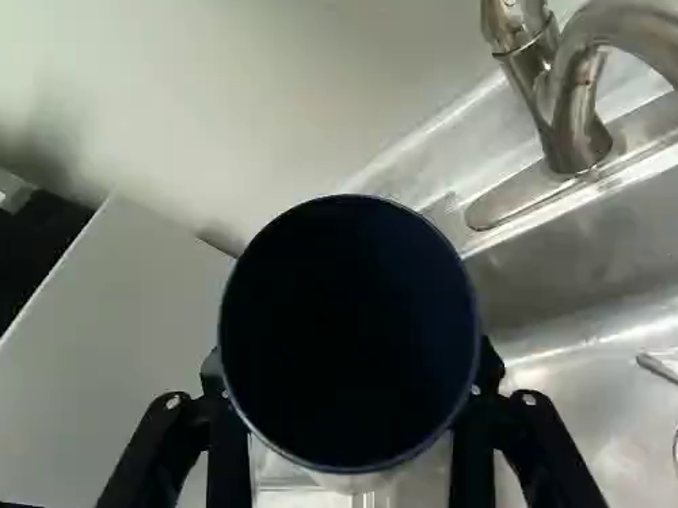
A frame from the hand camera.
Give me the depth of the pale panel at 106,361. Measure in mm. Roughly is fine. approximately 368 mm
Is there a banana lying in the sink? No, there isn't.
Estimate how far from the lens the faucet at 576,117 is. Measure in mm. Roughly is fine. approximately 252 mm
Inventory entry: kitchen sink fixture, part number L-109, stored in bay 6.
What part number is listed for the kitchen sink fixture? The part number listed is L-109.
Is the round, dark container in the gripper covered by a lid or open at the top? It is open at the top.
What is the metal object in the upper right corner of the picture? It is a faucet.
